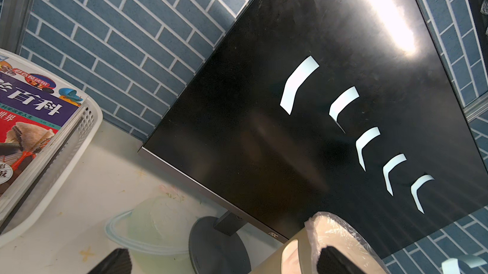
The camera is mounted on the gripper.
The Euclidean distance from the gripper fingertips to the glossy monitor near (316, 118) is 10 in.
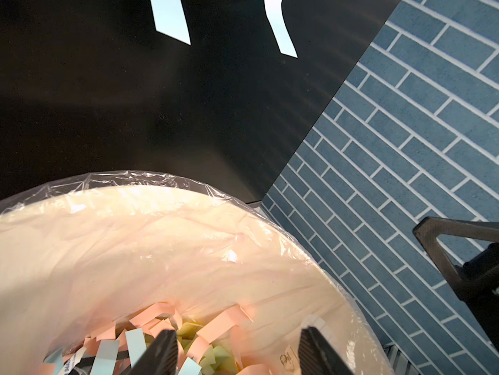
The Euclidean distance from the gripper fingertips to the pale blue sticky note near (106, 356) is 9 in.
